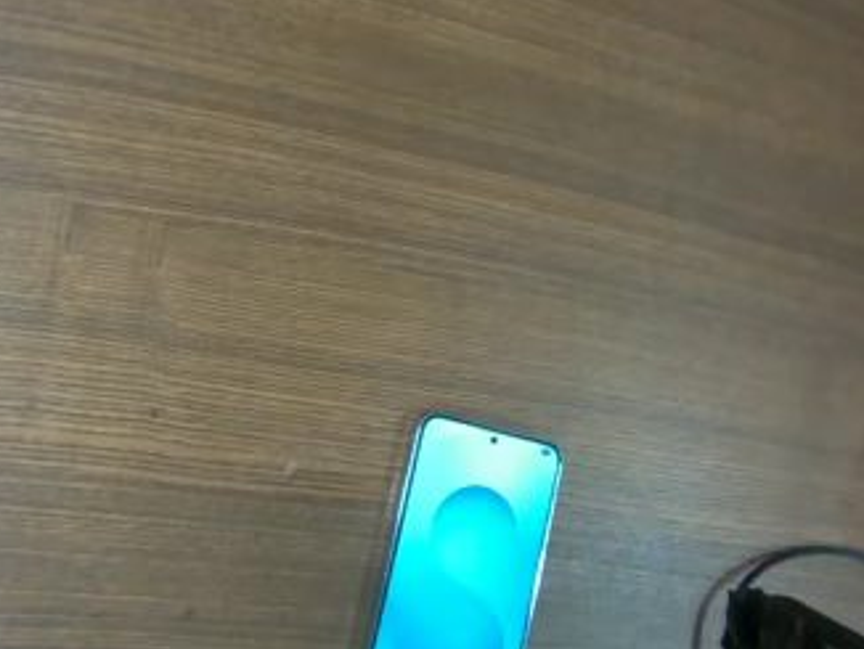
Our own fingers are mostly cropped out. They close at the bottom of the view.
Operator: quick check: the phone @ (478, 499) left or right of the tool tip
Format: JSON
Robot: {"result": "right"}
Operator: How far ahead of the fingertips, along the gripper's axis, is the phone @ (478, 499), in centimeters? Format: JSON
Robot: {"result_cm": 23.0}
